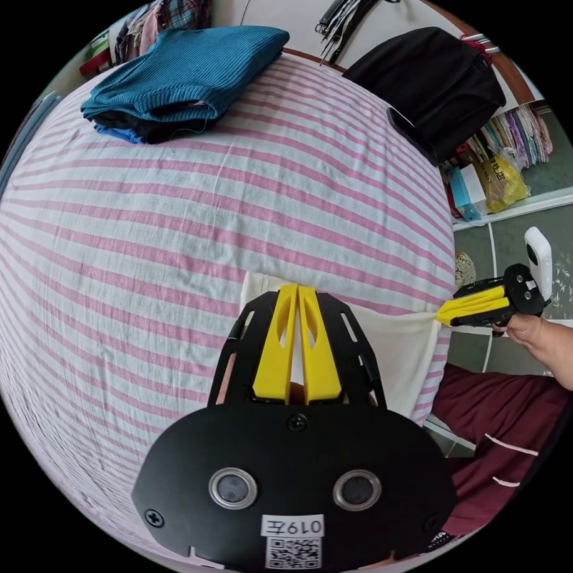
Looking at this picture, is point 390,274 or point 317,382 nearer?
point 317,382

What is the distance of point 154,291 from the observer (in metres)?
0.150

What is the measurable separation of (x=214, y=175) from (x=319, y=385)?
0.215 meters

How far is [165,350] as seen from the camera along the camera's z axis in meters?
0.152

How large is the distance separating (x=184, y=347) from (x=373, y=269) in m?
0.243

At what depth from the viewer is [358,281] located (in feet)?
0.683

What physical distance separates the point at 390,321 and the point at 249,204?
0.228 m

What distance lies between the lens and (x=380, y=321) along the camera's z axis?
0.672 feet

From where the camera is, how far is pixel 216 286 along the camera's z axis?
168 mm

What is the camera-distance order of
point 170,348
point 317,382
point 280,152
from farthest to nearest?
point 280,152 → point 170,348 → point 317,382

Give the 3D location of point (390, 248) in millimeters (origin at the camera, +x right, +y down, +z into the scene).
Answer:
(149, -54, 223)

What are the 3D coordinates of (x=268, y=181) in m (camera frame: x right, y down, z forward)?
(-0.021, -0.120, 0.180)

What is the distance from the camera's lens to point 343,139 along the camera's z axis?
20.5 centimetres

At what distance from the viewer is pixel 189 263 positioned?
0.160m

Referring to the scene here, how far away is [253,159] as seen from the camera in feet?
0.574

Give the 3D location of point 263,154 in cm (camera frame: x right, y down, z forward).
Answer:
(-2.8, -16.0, 17.7)

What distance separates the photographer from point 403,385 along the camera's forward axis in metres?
0.222

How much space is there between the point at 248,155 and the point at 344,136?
15.9 cm

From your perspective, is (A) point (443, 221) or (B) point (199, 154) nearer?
(B) point (199, 154)

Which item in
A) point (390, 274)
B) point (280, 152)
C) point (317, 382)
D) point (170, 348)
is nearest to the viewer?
point (317, 382)

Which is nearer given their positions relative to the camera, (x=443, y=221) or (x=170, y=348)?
(x=170, y=348)

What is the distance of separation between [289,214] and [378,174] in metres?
0.172

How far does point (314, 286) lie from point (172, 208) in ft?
0.589
